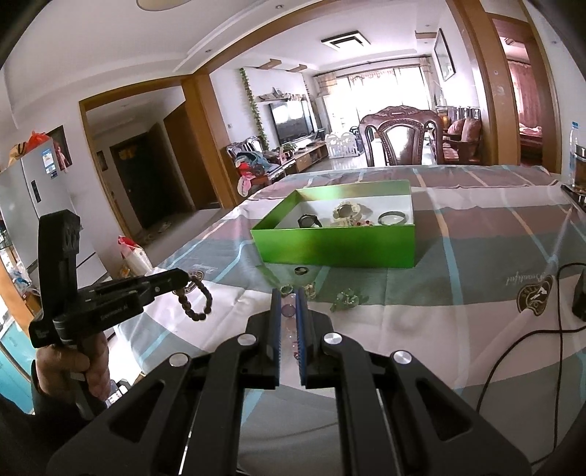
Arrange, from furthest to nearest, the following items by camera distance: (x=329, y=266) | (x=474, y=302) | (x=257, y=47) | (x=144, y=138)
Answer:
(x=144, y=138)
(x=257, y=47)
(x=329, y=266)
(x=474, y=302)

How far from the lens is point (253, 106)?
3.657 meters

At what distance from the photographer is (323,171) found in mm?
928

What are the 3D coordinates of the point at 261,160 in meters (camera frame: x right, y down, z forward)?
(-0.423, -1.173, 3.247)

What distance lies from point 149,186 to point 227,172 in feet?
7.132

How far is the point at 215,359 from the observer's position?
0.066 m

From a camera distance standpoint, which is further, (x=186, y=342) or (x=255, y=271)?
(x=255, y=271)

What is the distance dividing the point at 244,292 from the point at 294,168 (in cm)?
387.3

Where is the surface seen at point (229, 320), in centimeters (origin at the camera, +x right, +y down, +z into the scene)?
(-9.1, 12.4, 31.8)

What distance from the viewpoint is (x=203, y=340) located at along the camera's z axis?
291 mm

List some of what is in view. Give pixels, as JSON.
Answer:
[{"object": "brown bead bracelet", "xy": [196, 300]}]

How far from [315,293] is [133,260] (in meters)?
2.386

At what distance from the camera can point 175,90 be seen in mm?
2940

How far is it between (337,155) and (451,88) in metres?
3.029

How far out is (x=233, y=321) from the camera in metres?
0.314

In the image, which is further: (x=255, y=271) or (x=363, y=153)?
(x=363, y=153)

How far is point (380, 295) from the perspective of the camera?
0.920ft

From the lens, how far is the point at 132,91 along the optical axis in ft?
6.682
